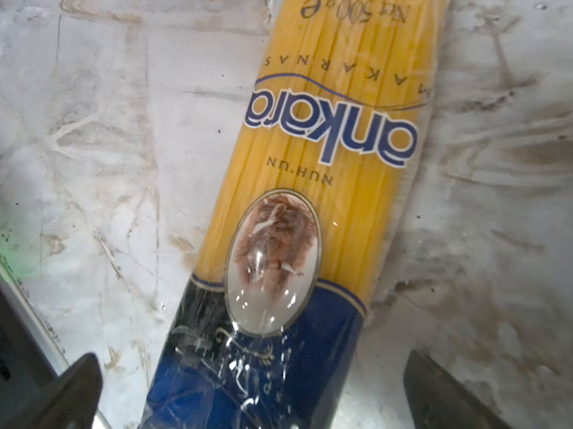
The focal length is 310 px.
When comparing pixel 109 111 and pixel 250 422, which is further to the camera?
pixel 109 111

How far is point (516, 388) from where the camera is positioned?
0.135 meters

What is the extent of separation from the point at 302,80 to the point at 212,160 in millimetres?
66

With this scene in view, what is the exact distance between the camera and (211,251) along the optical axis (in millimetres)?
136

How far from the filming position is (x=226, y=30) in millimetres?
170

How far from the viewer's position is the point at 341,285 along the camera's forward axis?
12.1cm

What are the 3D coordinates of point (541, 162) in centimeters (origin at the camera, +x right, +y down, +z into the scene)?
(10.3, -2.1, 13.8)

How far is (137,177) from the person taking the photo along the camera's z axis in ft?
0.573

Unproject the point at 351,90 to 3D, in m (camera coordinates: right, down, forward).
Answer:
(0.025, -0.046, 0.122)

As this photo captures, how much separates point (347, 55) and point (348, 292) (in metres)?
0.087

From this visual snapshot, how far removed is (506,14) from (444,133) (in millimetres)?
56

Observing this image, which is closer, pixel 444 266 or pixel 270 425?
pixel 270 425

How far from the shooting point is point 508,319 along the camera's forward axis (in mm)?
137

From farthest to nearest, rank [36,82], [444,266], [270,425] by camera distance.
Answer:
[36,82] → [444,266] → [270,425]

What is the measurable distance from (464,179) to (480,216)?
16mm

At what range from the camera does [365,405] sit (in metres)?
0.145

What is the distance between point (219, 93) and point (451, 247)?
135mm

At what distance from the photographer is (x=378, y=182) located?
0.396 feet

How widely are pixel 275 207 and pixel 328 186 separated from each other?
2.3 centimetres

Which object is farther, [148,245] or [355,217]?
[148,245]

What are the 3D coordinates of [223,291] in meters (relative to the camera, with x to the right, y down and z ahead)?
(-0.027, 0.030, 0.130)

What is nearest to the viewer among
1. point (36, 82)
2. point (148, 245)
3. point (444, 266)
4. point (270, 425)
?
point (270, 425)

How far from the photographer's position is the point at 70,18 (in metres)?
0.194
